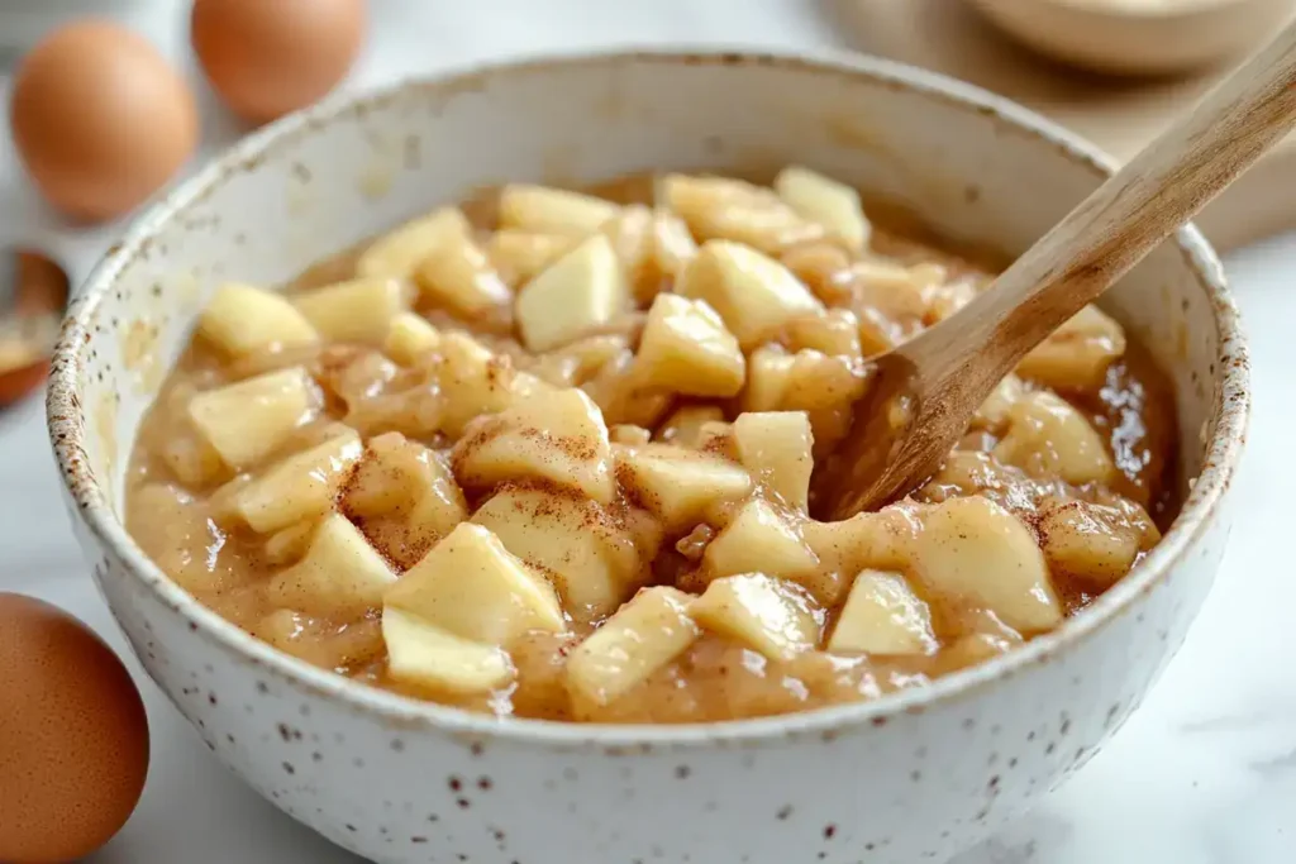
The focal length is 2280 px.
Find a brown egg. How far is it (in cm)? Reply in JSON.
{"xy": [100, 119], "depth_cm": 54.6}
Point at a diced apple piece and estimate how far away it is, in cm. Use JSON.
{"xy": [477, 590], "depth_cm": 36.8}
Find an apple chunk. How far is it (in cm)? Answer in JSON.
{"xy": [571, 545], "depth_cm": 38.2}
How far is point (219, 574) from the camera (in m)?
0.39
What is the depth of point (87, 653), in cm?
39.2
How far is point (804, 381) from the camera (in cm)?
41.4
